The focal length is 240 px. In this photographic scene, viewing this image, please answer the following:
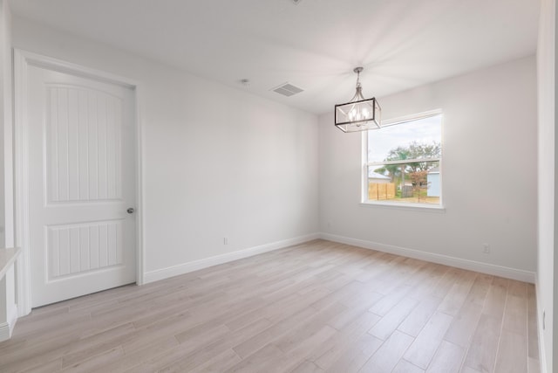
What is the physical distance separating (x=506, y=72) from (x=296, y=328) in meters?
4.01

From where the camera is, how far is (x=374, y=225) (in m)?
4.41

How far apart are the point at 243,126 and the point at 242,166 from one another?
2.21 feet

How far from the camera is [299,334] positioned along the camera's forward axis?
197 centimetres

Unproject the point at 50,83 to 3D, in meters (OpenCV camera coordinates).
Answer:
(-2.34, -1.05, 2.42)

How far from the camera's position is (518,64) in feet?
9.80

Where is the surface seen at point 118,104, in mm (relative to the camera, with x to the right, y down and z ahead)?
(-1922, -979, 2832)

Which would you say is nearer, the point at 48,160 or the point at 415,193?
the point at 48,160

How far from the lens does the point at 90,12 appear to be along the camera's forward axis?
7.14 ft

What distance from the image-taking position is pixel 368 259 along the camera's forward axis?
3.84 metres

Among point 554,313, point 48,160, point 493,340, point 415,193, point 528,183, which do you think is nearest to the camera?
point 554,313

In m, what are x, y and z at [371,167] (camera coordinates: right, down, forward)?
(1.79, -0.37, 4.56)

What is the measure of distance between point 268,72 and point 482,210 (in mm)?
3530

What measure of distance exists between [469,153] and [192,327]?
4071mm

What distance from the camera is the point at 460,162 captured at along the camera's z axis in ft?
11.3

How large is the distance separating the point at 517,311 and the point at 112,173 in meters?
4.50

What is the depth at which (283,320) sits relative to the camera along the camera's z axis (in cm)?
217

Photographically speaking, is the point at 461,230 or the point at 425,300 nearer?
the point at 425,300

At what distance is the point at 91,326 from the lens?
2.08 metres

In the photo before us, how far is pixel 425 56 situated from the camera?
2.89 metres

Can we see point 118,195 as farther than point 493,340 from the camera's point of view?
Yes

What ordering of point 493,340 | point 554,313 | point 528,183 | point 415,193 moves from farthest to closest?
point 415,193
point 528,183
point 493,340
point 554,313

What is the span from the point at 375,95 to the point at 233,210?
3.19 m
